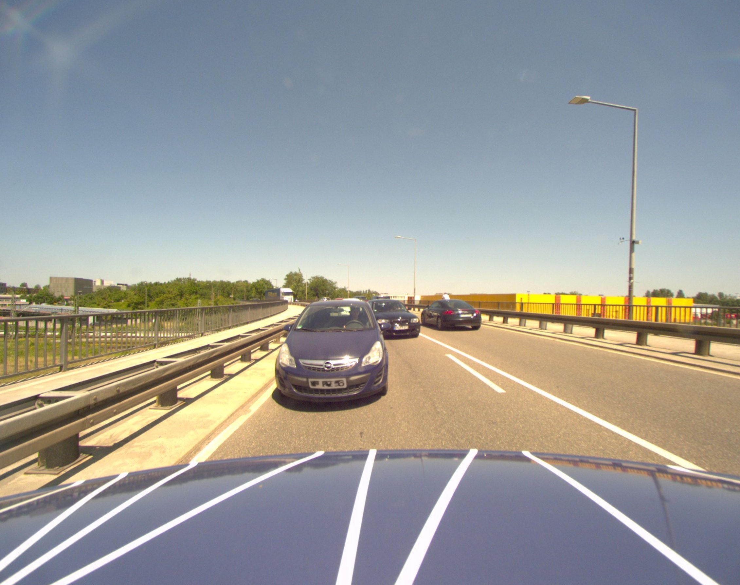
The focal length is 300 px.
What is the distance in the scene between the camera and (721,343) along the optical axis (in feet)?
19.1

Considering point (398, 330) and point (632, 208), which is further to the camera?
point (632, 208)

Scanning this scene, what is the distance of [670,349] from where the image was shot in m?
7.81

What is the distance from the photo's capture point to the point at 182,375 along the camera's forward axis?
364 centimetres

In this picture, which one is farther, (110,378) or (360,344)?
(110,378)

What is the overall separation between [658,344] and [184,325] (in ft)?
46.1

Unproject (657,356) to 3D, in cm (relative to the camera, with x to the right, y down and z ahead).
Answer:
(685, 154, 695)

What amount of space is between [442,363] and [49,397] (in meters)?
7.08

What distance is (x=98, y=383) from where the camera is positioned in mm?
5205

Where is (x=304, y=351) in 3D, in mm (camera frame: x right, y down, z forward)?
(-930, 848, 4277)

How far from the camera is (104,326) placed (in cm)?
607

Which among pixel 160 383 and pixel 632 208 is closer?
pixel 160 383

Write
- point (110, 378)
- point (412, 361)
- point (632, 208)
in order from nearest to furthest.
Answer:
point (110, 378), point (412, 361), point (632, 208)

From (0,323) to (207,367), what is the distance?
124m

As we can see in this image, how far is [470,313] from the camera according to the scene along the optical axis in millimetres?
11774

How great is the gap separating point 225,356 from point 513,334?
1067cm

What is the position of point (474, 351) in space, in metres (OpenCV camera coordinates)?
(3.04, 1.72, 8.53)

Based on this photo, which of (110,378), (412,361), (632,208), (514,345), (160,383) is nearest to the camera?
(160,383)

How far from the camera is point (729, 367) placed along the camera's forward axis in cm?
586

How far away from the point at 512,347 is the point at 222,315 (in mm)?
10352

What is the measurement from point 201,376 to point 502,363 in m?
6.22

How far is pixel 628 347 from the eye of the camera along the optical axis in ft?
27.3

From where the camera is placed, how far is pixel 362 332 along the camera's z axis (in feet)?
19.0
